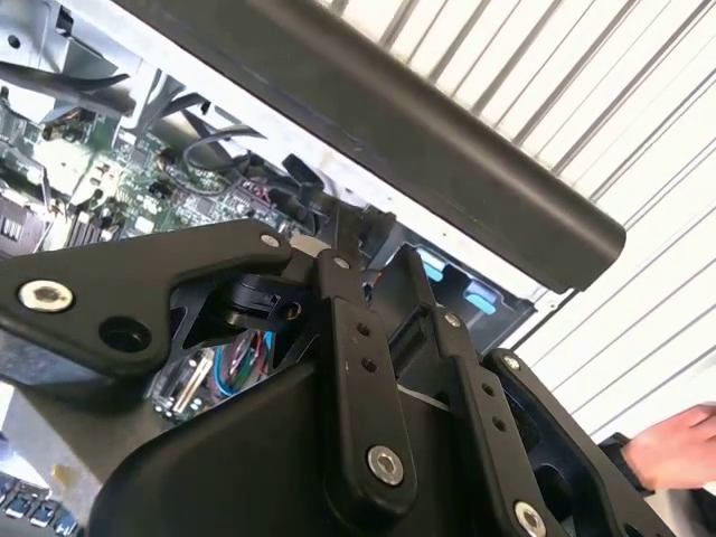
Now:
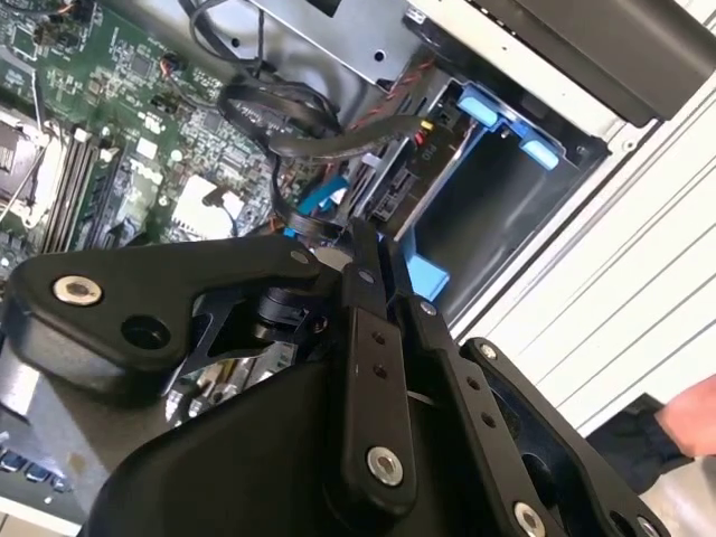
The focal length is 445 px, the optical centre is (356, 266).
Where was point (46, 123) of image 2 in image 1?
[52, 202]
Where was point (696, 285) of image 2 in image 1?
[648, 352]
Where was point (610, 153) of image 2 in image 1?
[536, 311]
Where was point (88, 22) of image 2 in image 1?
[92, 120]
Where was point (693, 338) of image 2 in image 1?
[646, 396]
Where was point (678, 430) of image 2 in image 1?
[641, 464]
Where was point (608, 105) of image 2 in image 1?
[532, 277]
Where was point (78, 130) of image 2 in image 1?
[82, 213]
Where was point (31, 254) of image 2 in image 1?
hidden
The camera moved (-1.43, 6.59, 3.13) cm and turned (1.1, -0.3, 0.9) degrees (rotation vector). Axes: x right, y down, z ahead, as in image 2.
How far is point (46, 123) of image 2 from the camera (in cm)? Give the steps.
In image 1: (52, 202)
Lens distortion: small
Corrected for the turn = (52, 202) rotated by (-1.1, 0.3, -0.9) degrees = (55, 216)
Disparity in y = 216 - 123 = 93 px
Pixels from centre = 216 - 266 = -50 px
Depth = (focal length * move down - pixels from centre * move ahead) / disparity = (445 * 6.59 - (-50) * 3.13) / 93 = (2932.55 - (-156.5)) / 93 = 3089.05 / 93 = 33.2 cm
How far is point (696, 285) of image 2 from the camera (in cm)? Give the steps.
In image 1: (648, 352)
Lens distortion: small
Corrected for the turn = (648, 352) rotated by (-1.1, 0.3, -0.9) degrees = (654, 357)
Disparity in y = 357 - 285 = 72 px
Pixels from centre = 357 - 266 = 91 px
Depth = (focal length * move down - pixels from centre * move ahead) / disparity = (445 * 6.59 - 91 * 3.13) / 72 = (2932.55 - 284.83) / 72 = 2647.72 / 72 = 36.8 cm
